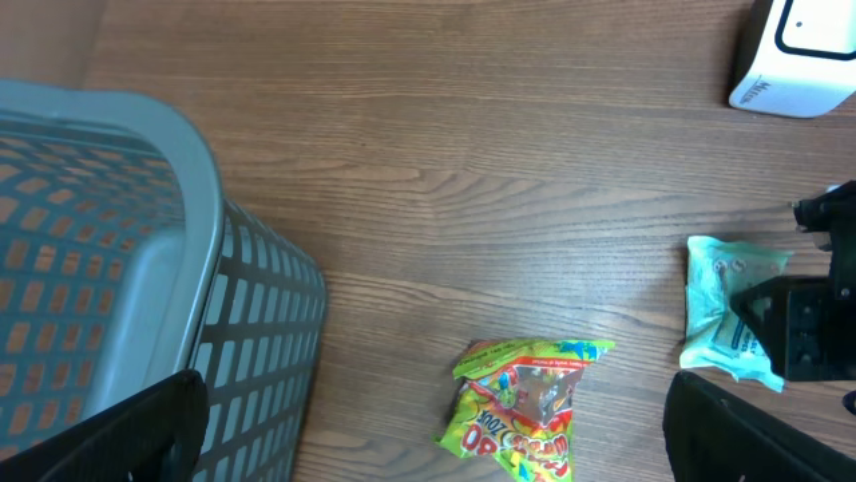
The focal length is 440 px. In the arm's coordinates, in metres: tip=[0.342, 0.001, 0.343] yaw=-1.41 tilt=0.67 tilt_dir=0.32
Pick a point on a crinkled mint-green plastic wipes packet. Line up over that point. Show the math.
Crinkled mint-green plastic wipes packet: pixel (732, 267)
Going straight down, the gripper lands at: (471, 348)
Error right in the image: about 0.248 m
Error up in the image: about 0.077 m
Image right, in the arm's axes = (cos(yaw), sin(yaw)) = (cos(-1.41), sin(-1.41)) = (0.160, -0.987)
Image up, in the arm's axes = (-sin(yaw), cos(yaw)) = (0.987, 0.160)
Move = error right * image right + error up * image up = 0.248 * (0.160, -0.987) + 0.077 * (0.987, 0.160) = (0.116, -0.232) m
New position = tip + move = (0.342, 0.001) + (0.116, -0.232) = (0.458, -0.231) m
Length of the move = sqrt(0.116^2 + (-0.232)^2) = 0.259 m
Lined up to begin with (within 0.02 m)? 0.259 >= 0.02, so no
